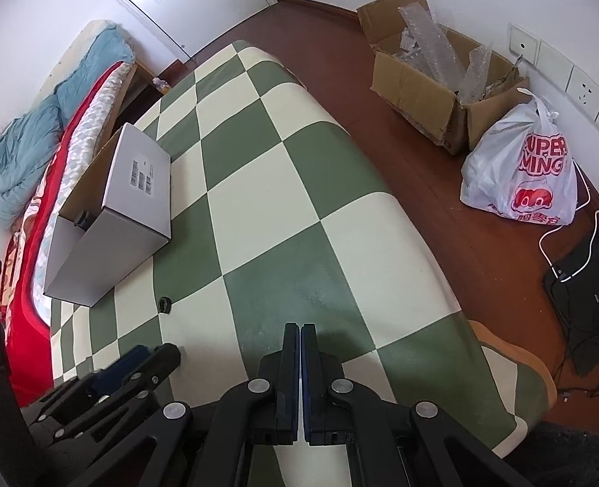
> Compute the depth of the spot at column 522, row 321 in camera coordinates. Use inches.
15.6 inches.
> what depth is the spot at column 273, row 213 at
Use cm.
17.8 centimetres.
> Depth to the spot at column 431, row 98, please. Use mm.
478 millimetres.
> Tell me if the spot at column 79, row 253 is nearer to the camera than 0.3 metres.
Yep.
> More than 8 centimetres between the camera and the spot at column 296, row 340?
Yep.
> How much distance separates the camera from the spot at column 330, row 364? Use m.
0.089 metres.
